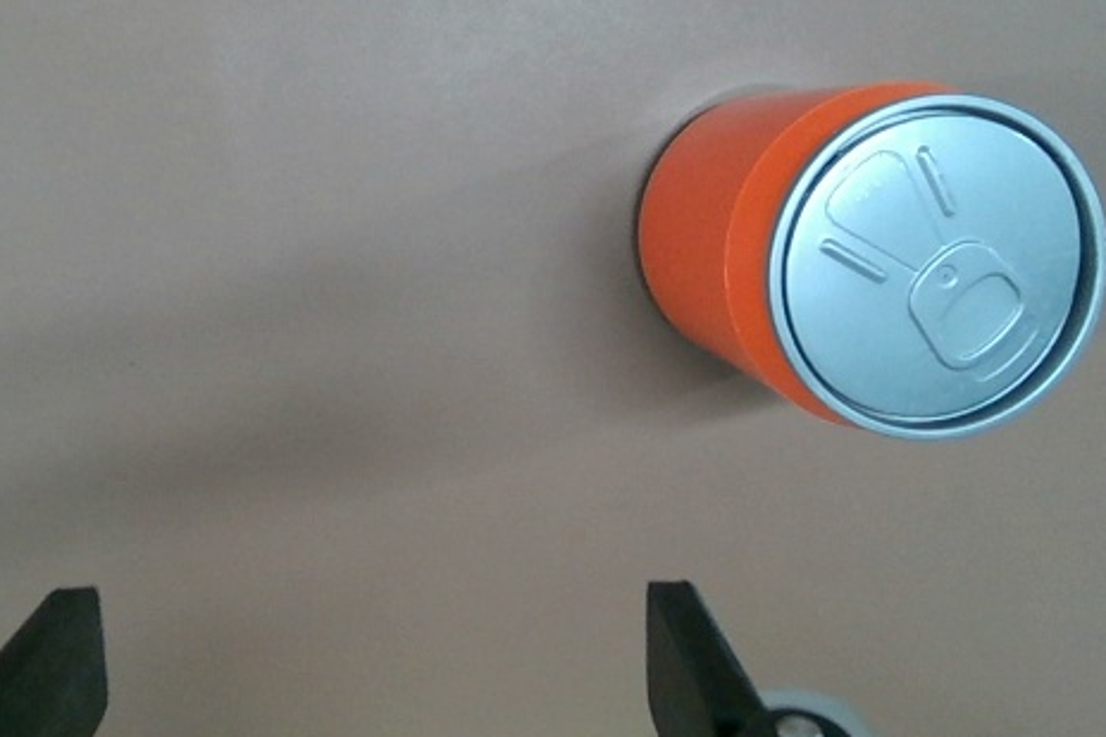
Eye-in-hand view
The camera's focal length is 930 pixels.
The maximum extent of the can @ (890, 246) is roughly 25.5 cm.
Width-wise, the can @ (890, 246) comes in at 16.5 cm.
